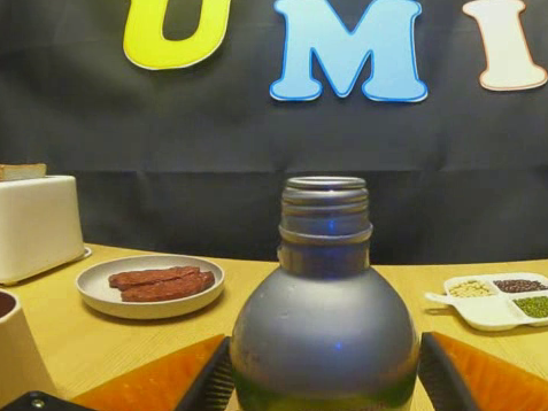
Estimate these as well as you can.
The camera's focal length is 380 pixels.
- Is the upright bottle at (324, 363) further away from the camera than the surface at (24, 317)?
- No.
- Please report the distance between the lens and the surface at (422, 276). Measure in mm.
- I'd say 528 millimeters.
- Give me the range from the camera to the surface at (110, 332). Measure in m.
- About 0.341 meters.
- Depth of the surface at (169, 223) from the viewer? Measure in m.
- It's roughly 0.755 meters from the lens.
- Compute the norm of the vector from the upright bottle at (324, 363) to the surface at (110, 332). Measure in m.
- That's roughly 0.316 meters.
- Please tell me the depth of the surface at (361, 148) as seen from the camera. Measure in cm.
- That's 70.2 centimeters.
